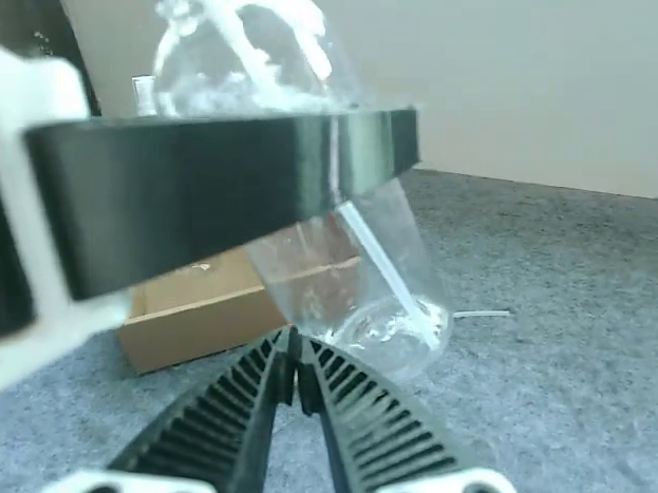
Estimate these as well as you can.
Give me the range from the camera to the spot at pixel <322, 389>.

roughly 10.2 cm

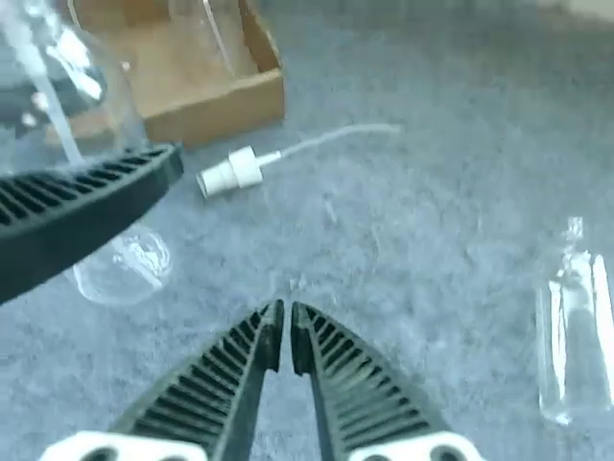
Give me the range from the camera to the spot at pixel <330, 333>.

roughly 11.5 cm

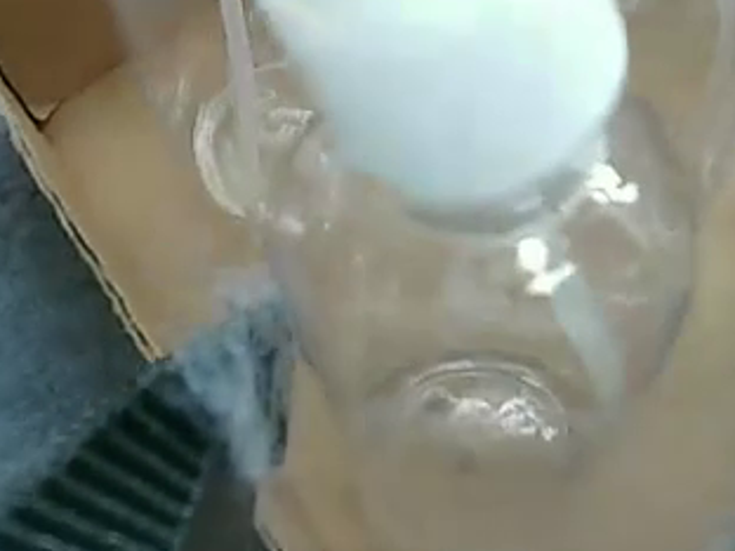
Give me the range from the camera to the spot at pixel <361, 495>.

roughly 18.1 cm

